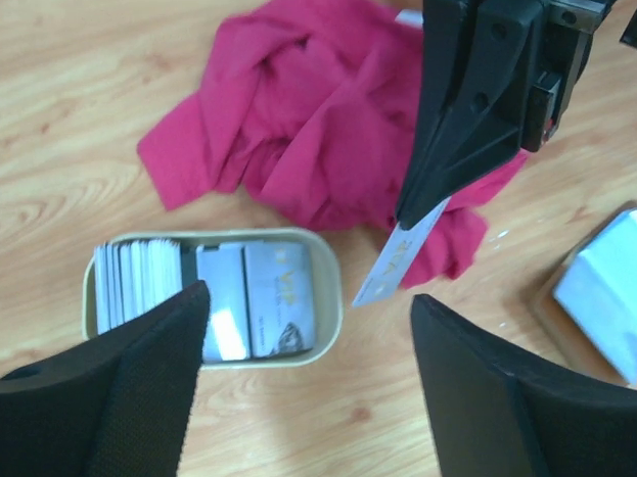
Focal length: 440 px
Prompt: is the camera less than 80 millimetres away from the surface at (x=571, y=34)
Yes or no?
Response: no

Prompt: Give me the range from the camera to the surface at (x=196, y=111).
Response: 363 millimetres

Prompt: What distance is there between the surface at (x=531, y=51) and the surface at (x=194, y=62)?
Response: 296 millimetres

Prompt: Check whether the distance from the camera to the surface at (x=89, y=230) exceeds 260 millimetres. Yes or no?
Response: yes

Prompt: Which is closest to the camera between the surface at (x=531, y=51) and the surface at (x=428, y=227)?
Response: the surface at (x=531, y=51)

